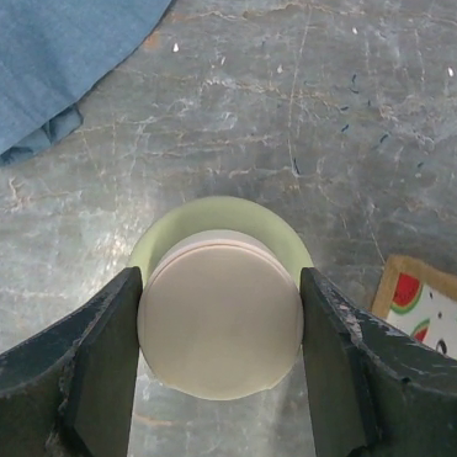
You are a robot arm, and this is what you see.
the green bottle near (219,210) along-axis offset from fingertips ... 26mm
